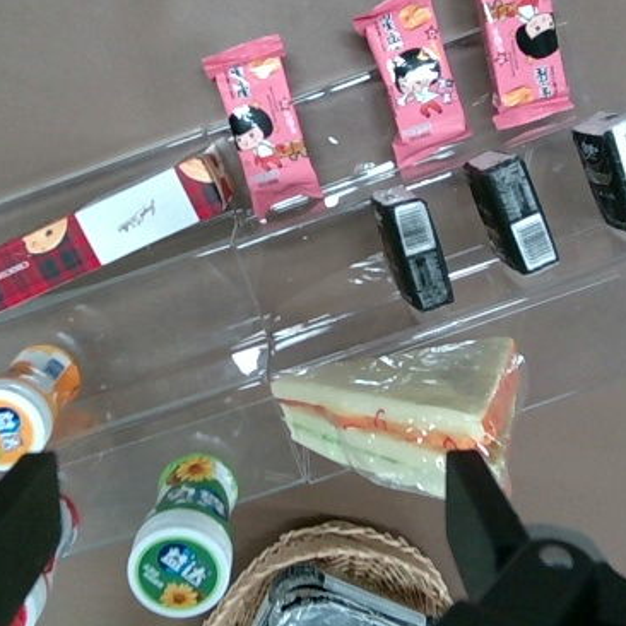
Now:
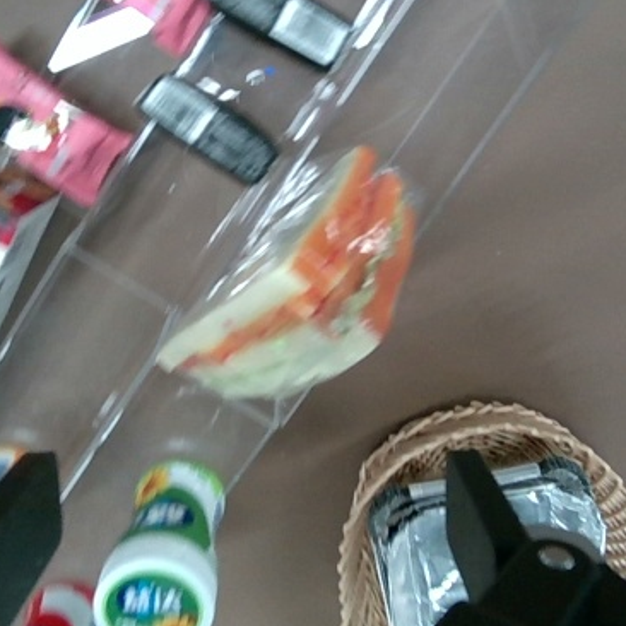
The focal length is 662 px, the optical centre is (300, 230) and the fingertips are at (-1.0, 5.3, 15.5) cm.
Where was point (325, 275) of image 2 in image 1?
[489, 435]
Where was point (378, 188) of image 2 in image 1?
[511, 378]
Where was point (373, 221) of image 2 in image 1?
[507, 403]
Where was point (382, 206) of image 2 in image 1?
[510, 393]
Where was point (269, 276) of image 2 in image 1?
[455, 412]
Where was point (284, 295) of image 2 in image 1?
[462, 433]
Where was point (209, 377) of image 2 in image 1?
[299, 419]
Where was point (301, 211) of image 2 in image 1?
[462, 363]
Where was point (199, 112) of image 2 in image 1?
[424, 239]
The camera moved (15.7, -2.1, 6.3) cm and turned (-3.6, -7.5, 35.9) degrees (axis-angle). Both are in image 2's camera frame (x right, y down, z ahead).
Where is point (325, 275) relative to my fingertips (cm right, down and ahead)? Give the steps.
Match in image 1: (489, 435)
Lens distortion: small
Without the rotation = (489, 435) rotated by (3.6, 7.5, -35.9) degrees = (656, 221)
Parallax in x = 656 − 325 = 331 px
Pixels from centre = 656 − 300 = 356 px
Depth = (focal length × move right − pixels from centre × move ahead) ÷ parallax = (662 × 15.7 − 356 × 6.3) ÷ 331 = (10393.4 − 2242.8) ÷ 331 = 8150.6 ÷ 331 = 24.6 cm
Right of the camera = (x − centre x) × depth ÷ focal length = (325 − 300) × 24.6 ÷ 662 = 0.9 cm
Down from the camera = (y − centre y) × depth ÷ focal length = (275 − 230) × 24.6 ÷ 662 = 1.7 cm
From the fingertips = (right, down, depth) − fingertips = (0.9, 1.7, 24.6) − (-1.0, 5.3, 15.5) = (1.9, -3.6, 9.1) cm
Would the fingertips close on that exact spot? no
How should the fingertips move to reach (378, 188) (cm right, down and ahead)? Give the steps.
Match in image 1: (511, 378)
Lens distortion: small
Without the rotation = (511, 378) rotated by (3.6, 7.5, -35.9) degrees = (642, 159)
Parallax in x = 642 − 378 = 264 px
Pixels from centre = 642 − 300 = 342 px
Depth = (focal length × move right − pixels from centre × move ahead) ÷ parallax = (662 × 15.7 − 342 × 6.3) ÷ 264 = (10393.4 − 2154.6) ÷ 264 = 8238.8 ÷ 264 = 31.2 cm
Right of the camera = (x − centre x) × depth ÷ focal length = (378 − 300) × 31.2 ÷ 662 = 3.7 cm
Down from the camera = (y − centre y) × depth ÷ focal length = (188 − 230) × 31.2 ÷ 662 = -2.0 cm
From the fingertips = (right, down, depth) − fingertips = (3.7, -2.0, 31.2) − (-1.0, 5.3, 15.5) = (4.7, -7.3, 15.7) cm
Would the fingertips close on that exact spot? no
